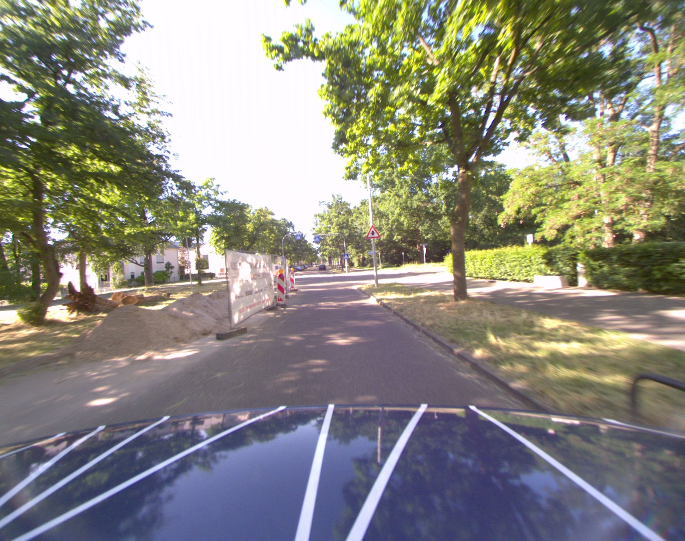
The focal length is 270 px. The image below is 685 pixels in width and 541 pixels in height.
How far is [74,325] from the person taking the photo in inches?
344

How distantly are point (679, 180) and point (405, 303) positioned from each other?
15140 millimetres

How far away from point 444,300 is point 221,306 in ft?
24.6

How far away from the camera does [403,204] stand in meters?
36.0

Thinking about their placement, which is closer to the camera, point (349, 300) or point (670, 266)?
point (670, 266)

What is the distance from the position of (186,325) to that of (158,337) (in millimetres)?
1057

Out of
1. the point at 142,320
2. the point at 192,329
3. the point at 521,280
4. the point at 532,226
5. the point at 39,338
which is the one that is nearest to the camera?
the point at 142,320

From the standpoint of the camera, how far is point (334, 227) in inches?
1831

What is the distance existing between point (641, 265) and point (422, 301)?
5.57m

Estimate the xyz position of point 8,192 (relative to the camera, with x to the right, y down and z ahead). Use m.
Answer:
(-10.67, -2.47, 8.25)

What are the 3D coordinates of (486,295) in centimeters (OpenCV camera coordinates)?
(520, 90, 1022)

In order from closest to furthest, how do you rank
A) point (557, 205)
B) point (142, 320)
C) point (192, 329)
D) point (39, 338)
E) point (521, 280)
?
point (142, 320)
point (192, 329)
point (39, 338)
point (521, 280)
point (557, 205)

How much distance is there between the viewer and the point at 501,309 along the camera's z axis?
7898 millimetres

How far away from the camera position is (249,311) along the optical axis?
289 inches

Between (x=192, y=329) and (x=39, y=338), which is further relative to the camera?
(x=39, y=338)

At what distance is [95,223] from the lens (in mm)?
8040

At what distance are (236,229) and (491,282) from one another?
24384 millimetres

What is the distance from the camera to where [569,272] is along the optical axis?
970 centimetres

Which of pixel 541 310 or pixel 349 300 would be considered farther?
pixel 349 300

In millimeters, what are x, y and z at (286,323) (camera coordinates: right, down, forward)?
(-1697, 1556, 8040)

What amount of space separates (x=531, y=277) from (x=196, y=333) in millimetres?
12100

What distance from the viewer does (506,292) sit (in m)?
10.6

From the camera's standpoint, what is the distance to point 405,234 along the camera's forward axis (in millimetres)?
43862
